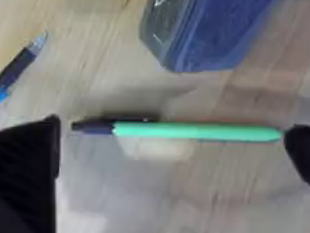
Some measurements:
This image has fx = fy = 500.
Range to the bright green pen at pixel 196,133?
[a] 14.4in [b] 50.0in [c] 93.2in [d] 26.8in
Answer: [a] 14.4in
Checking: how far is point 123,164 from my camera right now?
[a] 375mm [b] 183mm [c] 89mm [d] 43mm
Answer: [a] 375mm
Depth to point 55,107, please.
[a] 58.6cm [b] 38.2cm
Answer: [b] 38.2cm
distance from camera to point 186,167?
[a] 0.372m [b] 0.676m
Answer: [a] 0.372m
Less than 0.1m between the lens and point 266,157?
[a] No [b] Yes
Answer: [a] No
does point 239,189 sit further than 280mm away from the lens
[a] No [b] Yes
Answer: [b] Yes
